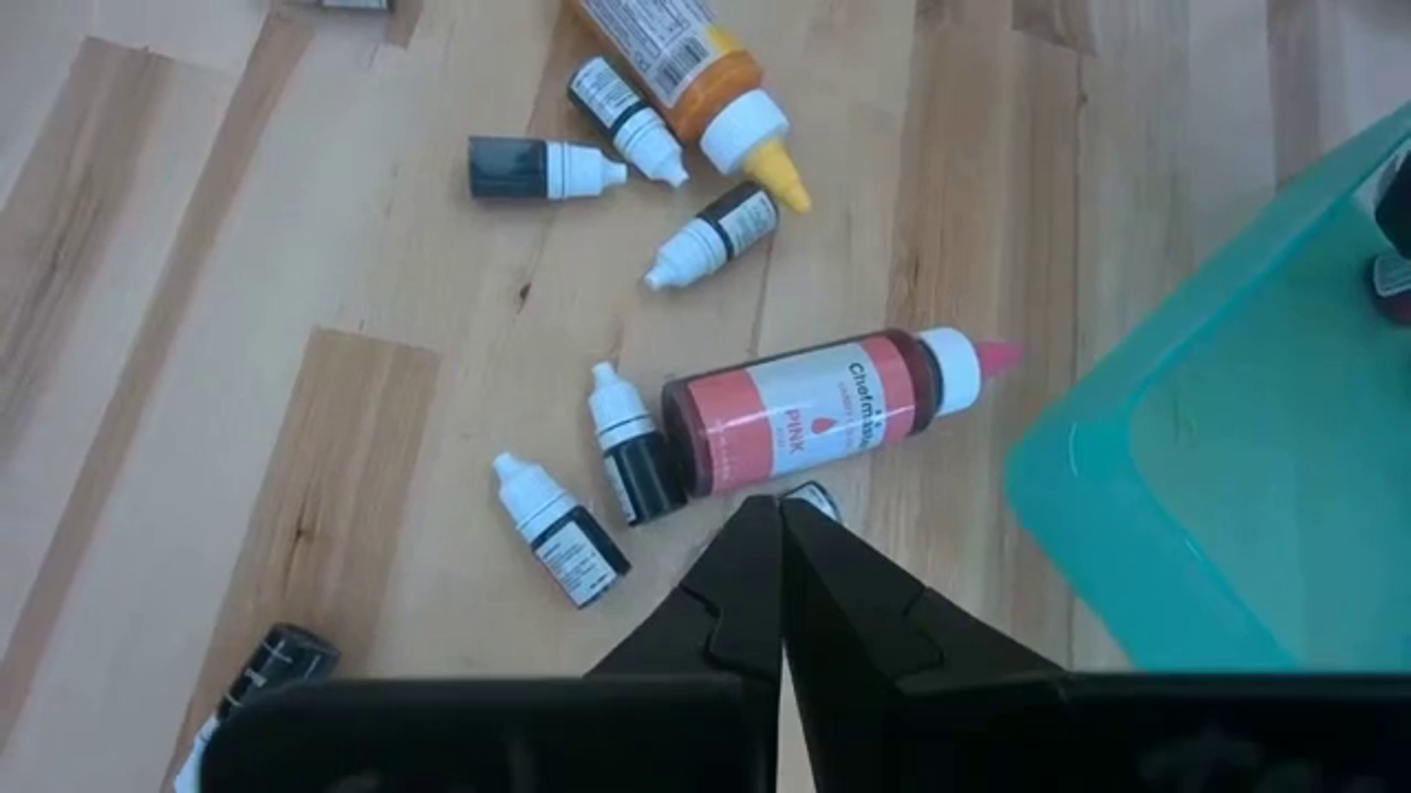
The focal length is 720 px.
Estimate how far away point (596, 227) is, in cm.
23.6
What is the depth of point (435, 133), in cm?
23.2
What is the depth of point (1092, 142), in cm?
29.3
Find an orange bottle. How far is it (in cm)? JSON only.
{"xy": [697, 73], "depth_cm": 22.3}
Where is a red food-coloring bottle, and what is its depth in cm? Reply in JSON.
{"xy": [790, 410], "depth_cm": 20.0}
